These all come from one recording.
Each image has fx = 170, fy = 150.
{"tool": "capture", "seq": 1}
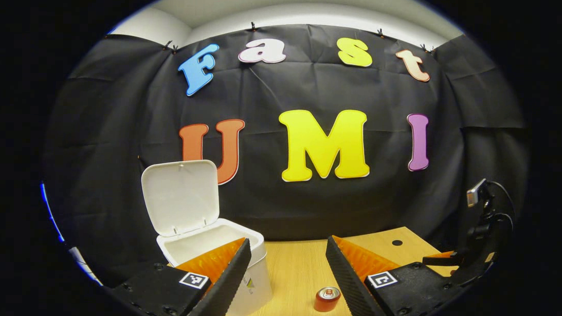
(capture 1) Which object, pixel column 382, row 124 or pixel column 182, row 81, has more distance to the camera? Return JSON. {"result": "pixel column 182, row 81"}
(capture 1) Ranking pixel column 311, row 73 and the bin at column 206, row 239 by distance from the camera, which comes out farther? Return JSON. {"result": "pixel column 311, row 73"}
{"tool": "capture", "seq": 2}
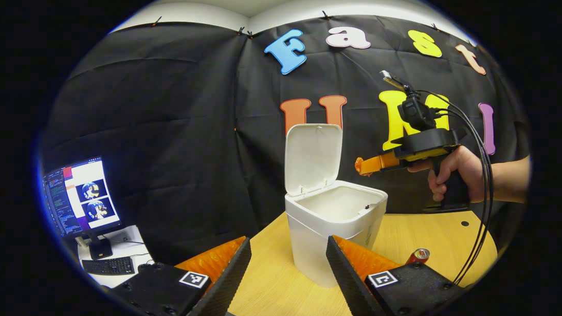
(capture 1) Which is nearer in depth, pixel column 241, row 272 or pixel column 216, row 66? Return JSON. {"result": "pixel column 241, row 272"}
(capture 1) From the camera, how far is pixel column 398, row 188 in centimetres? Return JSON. {"result_cm": 58.4}
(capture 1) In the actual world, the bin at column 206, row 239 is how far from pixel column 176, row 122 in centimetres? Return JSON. {"result_cm": 62.7}
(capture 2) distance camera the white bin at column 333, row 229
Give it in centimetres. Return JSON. {"result_cm": 24.8}
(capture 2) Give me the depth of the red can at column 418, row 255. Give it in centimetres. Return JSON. {"result_cm": 25.4}
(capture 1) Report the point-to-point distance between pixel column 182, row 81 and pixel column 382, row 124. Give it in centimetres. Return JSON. {"result_cm": 99.8}
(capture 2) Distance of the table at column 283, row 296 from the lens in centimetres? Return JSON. {"result_cm": 29.5}
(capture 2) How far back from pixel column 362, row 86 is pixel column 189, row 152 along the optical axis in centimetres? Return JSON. {"result_cm": 13.1}
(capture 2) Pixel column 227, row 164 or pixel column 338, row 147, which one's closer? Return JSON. {"result": "pixel column 338, row 147"}
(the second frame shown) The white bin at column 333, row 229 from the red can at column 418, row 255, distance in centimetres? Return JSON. {"result_cm": 33.1}
